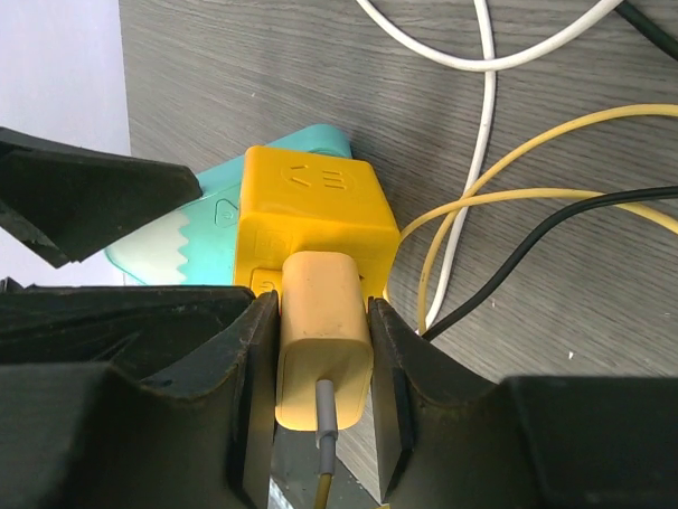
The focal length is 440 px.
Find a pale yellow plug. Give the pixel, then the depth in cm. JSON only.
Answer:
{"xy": [325, 335], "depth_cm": 11.9}

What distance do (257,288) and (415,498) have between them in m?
0.10

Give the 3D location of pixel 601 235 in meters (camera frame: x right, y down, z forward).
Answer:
(0.088, -0.006, 0.147)

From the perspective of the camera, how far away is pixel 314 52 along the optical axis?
23.3cm

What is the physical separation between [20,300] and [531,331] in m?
0.17

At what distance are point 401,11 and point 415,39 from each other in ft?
0.05

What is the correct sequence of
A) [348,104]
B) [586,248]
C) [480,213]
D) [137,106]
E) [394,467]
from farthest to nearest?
[137,106] > [348,104] > [480,213] > [586,248] > [394,467]

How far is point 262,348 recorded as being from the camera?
0.10 m

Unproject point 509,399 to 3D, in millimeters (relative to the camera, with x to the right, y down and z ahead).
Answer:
(15, 13, 38)

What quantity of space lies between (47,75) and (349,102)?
0.43m

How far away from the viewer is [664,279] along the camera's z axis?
136mm

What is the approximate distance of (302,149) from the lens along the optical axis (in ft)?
0.68

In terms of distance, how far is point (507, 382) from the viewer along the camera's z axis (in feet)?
0.13

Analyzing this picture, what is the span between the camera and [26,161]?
16.6cm

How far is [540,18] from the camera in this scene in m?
0.15

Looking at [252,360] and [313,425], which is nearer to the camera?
[252,360]

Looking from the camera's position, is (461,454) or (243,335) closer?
(461,454)

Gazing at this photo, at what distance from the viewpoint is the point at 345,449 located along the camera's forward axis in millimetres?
299
